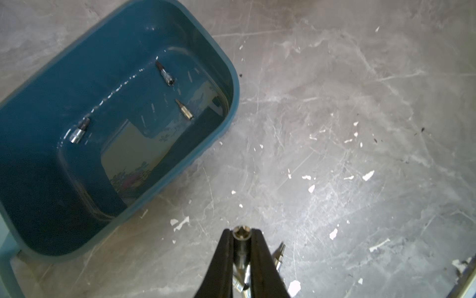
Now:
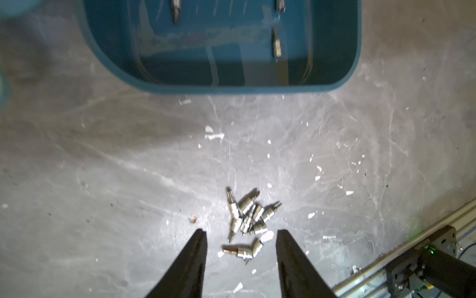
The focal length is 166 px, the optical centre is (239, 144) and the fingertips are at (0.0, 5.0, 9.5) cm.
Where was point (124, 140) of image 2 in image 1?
[118, 277]
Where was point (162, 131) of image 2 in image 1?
[140, 250]
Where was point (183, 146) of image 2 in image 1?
[161, 251]
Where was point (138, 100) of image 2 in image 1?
[112, 238]
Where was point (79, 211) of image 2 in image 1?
out of view
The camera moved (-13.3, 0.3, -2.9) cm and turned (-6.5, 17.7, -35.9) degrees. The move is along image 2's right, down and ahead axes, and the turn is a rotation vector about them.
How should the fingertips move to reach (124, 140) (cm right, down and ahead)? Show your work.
Same point in image 1: (118, 277)
Lens distortion: small
Without the rotation = (118, 277) rotated by (6.5, -17.7, 35.9) degrees = (-54, 153)
Parallax in x = -54 - 124 = -178 px
Pixels from centre = -54 - 239 = -293 px
Depth = (focal length * move right - pixels from centre * move ahead) / parallax = (166 * (-13.3) - (-293) * (-2.9)) / (-178) = (-2207.8 - 849.7) / (-178) = -3057.5 / (-178) = 17.2 cm
Right of the camera = (x - centre x) * depth / focal length = (124 - 239) * 17.2 / 166 = -11.9 cm
Down from the camera = (y - centre y) * depth / focal length = (140 - 144) * 17.2 / 166 = -0.4 cm
Offset = (right, down, depth) - fingertips = (-11.9, -0.4, 17.2) - (0.0, 5.0, 9.5) = (-11.9, -5.4, 7.7) cm
Is that point where the fingertips would close? no
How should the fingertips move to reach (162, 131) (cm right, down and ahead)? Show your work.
Same point in image 1: (140, 250)
Lens distortion: small
Without the rotation = (140, 250) rotated by (6.5, -17.7, 35.9) degrees = (4, 141)
Parallax in x = 4 - 162 = -158 px
Pixels from centre = 4 - 239 = -235 px
Depth = (focal length * move right - pixels from centre * move ahead) / parallax = (166 * (-13.3) - (-235) * (-2.9)) / (-158) = (-2207.8 - 681.5) / (-158) = -2889.3 / (-158) = 18.3 cm
Right of the camera = (x - centre x) * depth / focal length = (162 - 239) * 18.3 / 166 = -8.5 cm
Down from the camera = (y - centre y) * depth / focal length = (131 - 144) * 18.3 / 166 = -1.4 cm
Offset = (right, down, depth) - fingertips = (-8.5, -1.4, 18.3) - (0.0, 5.0, 9.5) = (-8.5, -6.4, 8.8) cm
Is that point where the fingertips would close? no
